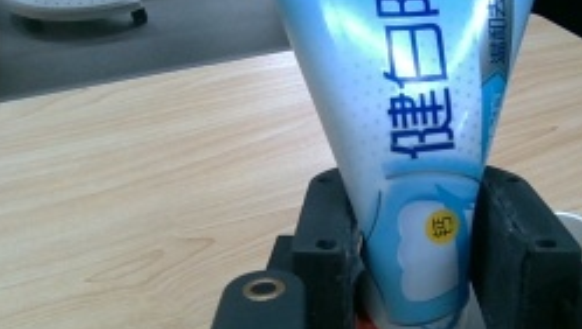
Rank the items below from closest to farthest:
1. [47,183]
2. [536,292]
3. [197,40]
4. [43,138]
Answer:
[536,292], [47,183], [43,138], [197,40]

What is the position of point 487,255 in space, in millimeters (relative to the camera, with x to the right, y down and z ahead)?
(34, 16, 83)

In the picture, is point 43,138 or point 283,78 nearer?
point 43,138

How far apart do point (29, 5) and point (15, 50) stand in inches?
6.41

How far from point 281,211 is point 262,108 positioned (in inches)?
4.28

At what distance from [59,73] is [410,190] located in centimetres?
181.8

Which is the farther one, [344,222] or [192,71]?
[192,71]

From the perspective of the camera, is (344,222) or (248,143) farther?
(248,143)

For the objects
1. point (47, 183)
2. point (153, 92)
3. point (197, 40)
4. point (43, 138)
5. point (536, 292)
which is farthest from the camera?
point (197, 40)

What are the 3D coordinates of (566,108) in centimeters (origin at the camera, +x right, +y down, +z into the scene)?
(20.8, -4.3, 36.0)

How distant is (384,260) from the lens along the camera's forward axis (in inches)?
3.42

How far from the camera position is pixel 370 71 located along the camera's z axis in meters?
0.08

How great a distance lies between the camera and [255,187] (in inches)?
11.97

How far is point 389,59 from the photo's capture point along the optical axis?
82 millimetres

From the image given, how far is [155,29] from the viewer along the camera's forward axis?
6.453 feet

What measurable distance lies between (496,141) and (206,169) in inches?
7.51

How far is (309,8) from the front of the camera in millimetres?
84

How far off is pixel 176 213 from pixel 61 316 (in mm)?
76

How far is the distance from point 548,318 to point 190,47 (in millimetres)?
1858

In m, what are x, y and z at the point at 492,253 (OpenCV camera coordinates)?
(0.034, 0.015, 0.082)

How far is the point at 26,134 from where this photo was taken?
355 millimetres

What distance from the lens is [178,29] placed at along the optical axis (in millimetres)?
1964

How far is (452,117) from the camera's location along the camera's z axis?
8.3 centimetres
